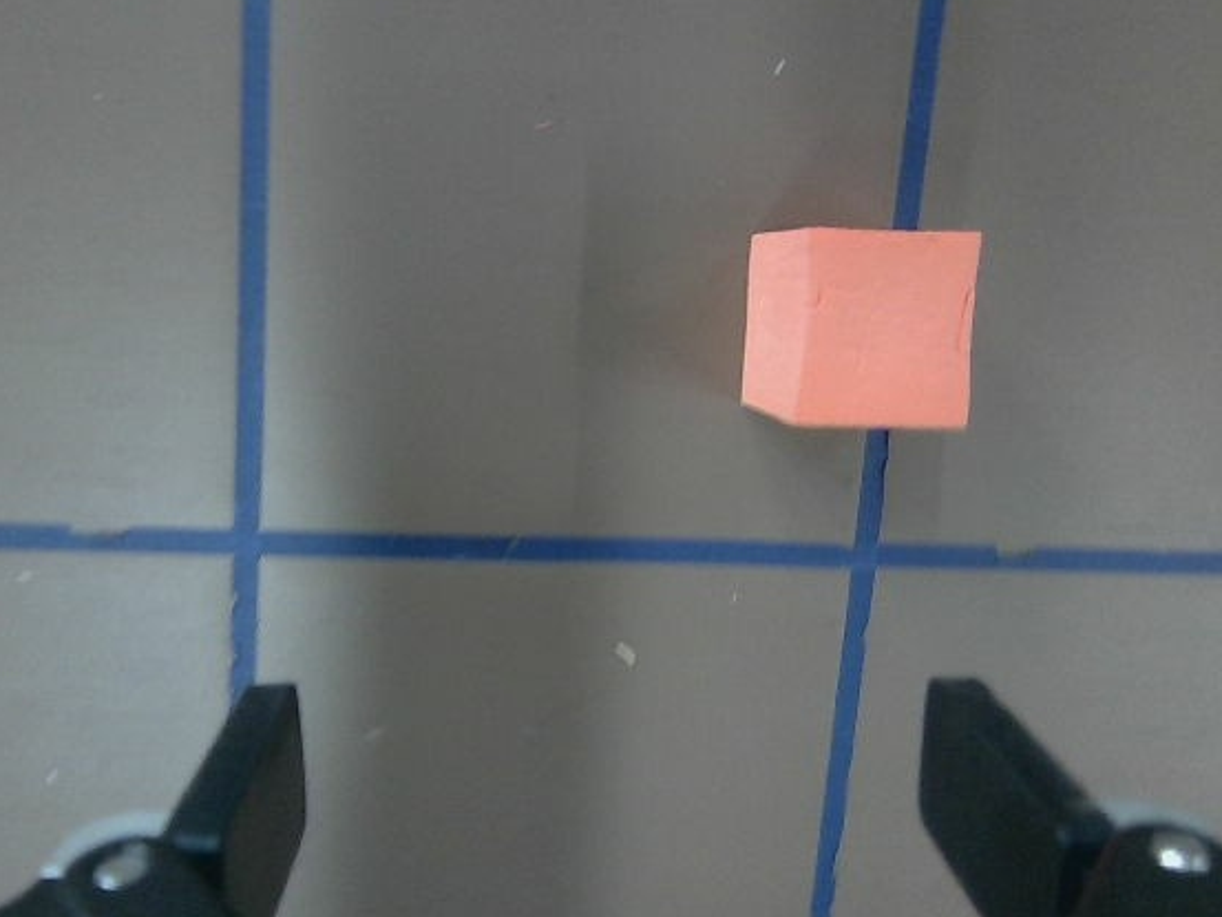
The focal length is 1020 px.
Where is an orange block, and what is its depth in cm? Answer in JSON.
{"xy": [858, 314], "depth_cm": 32.4}
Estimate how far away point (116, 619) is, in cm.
37.8
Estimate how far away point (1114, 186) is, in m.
0.40
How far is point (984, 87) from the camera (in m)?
0.39
